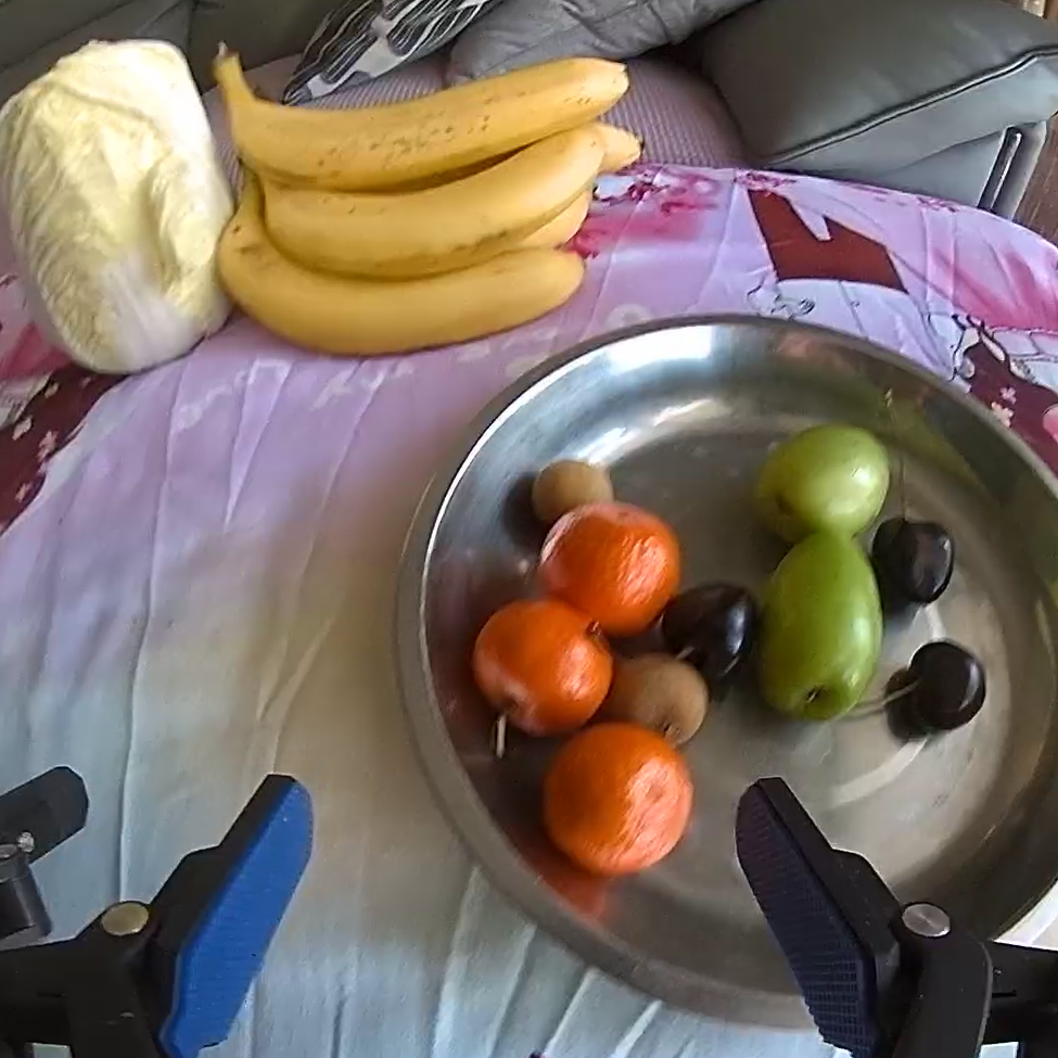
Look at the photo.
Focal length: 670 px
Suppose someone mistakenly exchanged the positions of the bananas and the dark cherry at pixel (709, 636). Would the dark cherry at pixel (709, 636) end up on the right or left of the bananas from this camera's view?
Left

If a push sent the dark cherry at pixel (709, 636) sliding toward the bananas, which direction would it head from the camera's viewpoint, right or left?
Left

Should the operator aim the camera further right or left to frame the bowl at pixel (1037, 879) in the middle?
Right

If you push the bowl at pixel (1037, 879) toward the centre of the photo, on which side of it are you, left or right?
Right

